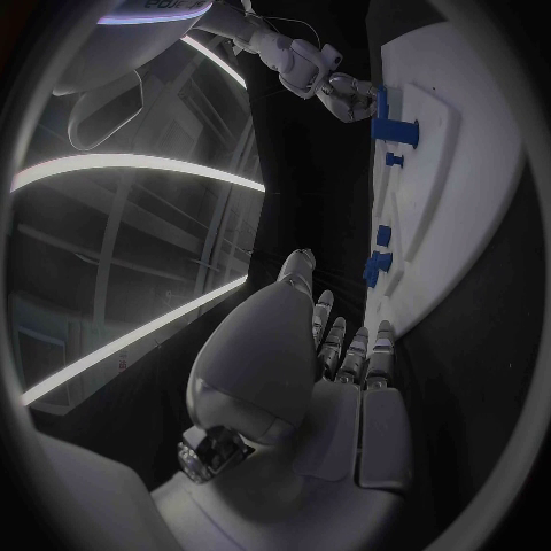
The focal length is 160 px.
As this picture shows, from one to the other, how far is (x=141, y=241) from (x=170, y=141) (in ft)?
3.888

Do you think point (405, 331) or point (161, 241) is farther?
point (161, 241)

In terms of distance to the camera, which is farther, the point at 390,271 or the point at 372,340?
the point at 372,340

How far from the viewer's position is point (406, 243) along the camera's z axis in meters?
0.097

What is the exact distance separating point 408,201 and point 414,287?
0.058 meters

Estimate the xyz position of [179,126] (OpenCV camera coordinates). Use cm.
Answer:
(-143.7, -175.1, 161.7)

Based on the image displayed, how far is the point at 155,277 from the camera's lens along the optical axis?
1.838 meters

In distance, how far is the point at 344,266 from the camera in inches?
46.55

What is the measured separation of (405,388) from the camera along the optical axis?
2.95 inches

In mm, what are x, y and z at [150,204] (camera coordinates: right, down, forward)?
(-1718, -777, 1624)

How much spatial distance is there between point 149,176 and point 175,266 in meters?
1.126

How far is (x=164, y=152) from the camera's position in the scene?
1.564 metres

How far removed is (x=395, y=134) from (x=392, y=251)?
9.6cm

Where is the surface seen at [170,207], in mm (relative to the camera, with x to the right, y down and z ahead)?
(-1579, -816, 1902)

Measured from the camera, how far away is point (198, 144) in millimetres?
1991

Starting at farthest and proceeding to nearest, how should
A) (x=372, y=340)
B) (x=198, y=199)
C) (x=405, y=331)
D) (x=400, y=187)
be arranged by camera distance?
(x=198, y=199), (x=372, y=340), (x=400, y=187), (x=405, y=331)

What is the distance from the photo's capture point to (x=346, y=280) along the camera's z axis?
1.161 meters

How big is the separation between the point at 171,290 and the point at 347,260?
7.920 ft

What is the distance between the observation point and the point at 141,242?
1.551 metres

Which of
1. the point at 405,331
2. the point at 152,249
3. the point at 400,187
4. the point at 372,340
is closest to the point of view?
the point at 405,331

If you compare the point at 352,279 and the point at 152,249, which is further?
the point at 152,249

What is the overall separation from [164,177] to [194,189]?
0.551 metres

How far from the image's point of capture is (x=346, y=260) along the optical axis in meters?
1.176
